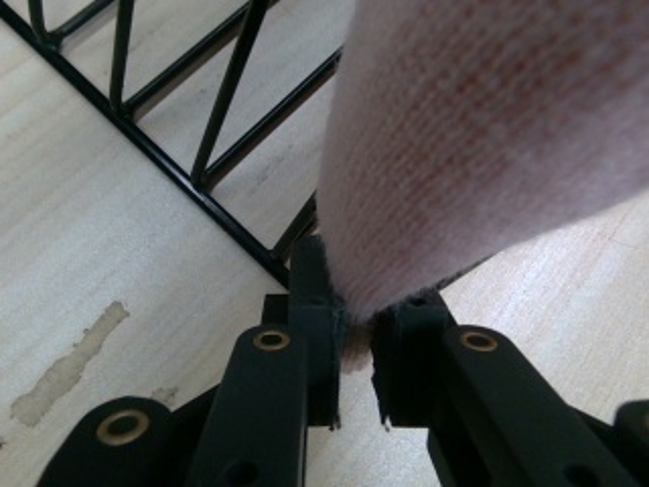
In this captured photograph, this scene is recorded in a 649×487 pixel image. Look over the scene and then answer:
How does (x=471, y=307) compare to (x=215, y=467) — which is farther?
(x=471, y=307)

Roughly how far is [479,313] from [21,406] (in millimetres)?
133

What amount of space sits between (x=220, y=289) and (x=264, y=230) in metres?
0.022

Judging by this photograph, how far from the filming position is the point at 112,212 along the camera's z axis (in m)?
0.127

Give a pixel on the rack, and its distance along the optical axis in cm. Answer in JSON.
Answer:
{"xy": [185, 171], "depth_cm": 13.1}

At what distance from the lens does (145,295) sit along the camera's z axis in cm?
12.4

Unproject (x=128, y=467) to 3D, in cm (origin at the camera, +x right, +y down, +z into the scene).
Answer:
(-2.2, 2.5, 4.9)

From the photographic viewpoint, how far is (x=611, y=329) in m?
0.144

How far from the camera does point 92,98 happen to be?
13.0 cm

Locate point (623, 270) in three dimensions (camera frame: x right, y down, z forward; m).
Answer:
(0.099, 0.009, 0.149)

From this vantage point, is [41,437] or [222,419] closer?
[222,419]

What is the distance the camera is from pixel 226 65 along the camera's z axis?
0.141 metres

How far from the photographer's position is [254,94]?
5.52 inches

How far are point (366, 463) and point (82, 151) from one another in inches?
4.86

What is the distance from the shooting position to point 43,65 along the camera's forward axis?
0.132 metres

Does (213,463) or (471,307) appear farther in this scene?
(471,307)

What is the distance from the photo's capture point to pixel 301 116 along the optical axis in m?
0.141

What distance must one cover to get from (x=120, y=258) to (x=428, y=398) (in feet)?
0.304

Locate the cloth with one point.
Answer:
[530, 132]
